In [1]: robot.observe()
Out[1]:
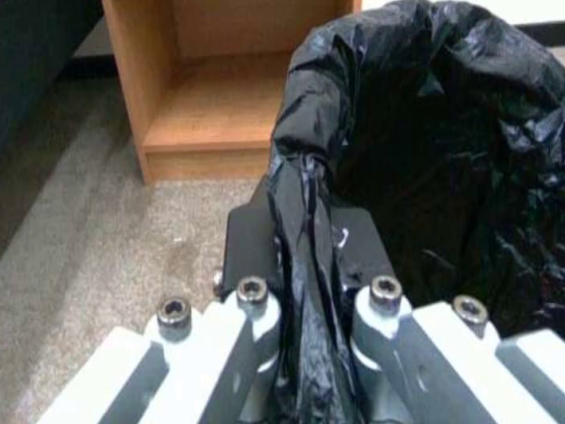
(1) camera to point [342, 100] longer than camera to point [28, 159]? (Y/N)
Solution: N
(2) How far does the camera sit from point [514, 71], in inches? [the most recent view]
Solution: 7.0 inches
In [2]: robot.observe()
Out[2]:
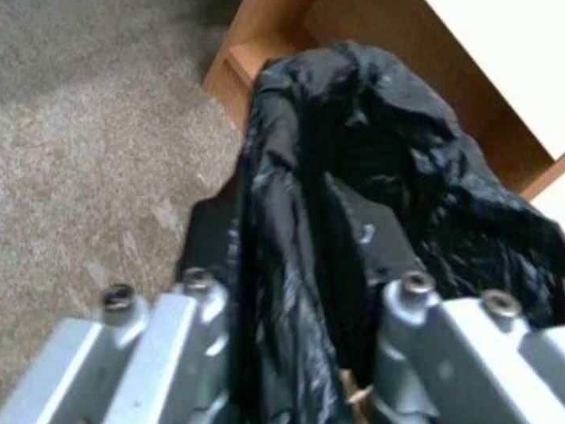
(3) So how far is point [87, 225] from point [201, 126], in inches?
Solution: 8.8 inches
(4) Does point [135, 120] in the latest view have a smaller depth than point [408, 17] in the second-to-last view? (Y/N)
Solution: N
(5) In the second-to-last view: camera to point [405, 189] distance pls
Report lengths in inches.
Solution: 7.8 inches
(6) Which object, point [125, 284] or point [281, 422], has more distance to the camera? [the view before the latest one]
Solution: Point [125, 284]
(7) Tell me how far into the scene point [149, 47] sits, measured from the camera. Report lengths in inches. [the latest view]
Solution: 22.5 inches
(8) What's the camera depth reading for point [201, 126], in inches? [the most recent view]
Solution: 22.1 inches
